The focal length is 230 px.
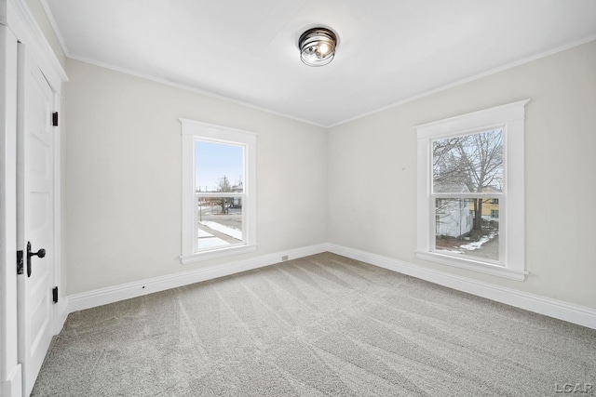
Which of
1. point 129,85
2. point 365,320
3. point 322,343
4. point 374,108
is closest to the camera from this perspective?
point 322,343

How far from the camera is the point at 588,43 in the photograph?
2.07 metres

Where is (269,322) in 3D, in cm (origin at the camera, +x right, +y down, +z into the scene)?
(-27, 117, 217)

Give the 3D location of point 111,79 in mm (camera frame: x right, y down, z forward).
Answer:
(-2022, -1291, 2494)

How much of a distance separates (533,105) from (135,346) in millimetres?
4290

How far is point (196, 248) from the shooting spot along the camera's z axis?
3.14 meters

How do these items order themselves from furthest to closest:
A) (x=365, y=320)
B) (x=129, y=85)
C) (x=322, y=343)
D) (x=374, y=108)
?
(x=374, y=108), (x=129, y=85), (x=365, y=320), (x=322, y=343)

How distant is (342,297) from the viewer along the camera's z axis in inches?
106

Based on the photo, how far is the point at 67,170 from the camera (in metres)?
2.27

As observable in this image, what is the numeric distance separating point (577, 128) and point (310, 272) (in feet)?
10.7

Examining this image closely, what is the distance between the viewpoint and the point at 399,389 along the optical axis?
1430 mm

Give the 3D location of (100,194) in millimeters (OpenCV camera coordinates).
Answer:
(-2093, -39, 2436)

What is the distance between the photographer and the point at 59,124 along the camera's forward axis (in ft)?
6.67

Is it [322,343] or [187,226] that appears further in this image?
[187,226]

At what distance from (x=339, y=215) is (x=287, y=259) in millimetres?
1319

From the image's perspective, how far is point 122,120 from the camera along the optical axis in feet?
8.41

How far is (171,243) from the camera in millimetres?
2908

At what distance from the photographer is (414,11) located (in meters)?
1.75

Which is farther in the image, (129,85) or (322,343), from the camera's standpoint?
(129,85)

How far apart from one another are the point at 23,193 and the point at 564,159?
4203mm

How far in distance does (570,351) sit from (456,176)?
192 centimetres

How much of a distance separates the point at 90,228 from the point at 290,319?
225 centimetres

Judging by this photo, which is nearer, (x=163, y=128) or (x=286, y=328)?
(x=286, y=328)
